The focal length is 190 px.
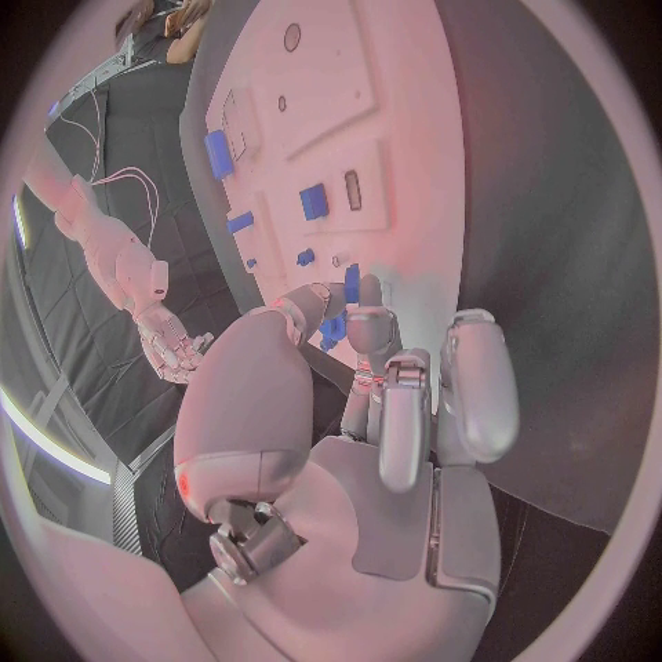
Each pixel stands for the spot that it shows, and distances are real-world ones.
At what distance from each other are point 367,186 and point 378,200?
12 millimetres

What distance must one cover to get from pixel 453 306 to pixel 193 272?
138.0 cm

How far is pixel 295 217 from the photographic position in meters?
0.20

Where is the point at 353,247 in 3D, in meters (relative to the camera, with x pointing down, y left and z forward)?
(-0.063, -0.018, 0.165)

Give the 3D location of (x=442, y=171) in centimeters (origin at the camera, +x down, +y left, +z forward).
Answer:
(-7.7, -6.4, 8.6)

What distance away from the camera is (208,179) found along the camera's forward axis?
36.0cm

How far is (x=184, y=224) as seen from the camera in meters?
0.91

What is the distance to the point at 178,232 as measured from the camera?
0.90m

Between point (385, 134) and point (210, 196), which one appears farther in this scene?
point (210, 196)

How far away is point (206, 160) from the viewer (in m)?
0.33

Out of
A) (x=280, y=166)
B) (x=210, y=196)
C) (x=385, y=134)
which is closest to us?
(x=385, y=134)

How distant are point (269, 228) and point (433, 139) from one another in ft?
0.74

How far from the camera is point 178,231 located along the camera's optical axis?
896mm

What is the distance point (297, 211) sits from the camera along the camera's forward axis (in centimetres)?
19.3

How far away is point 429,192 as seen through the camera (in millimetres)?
97

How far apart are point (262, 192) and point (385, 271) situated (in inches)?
7.62

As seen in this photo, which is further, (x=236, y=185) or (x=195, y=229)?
(x=195, y=229)

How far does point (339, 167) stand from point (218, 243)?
0.57 metres

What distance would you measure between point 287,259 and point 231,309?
110.5 cm

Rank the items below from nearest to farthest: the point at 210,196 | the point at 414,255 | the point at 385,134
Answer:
the point at 385,134 → the point at 414,255 → the point at 210,196

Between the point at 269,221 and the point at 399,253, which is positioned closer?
the point at 399,253

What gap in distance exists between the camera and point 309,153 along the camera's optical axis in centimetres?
14.2

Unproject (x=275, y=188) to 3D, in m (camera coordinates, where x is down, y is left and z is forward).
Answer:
(-0.143, 0.073, 0.199)
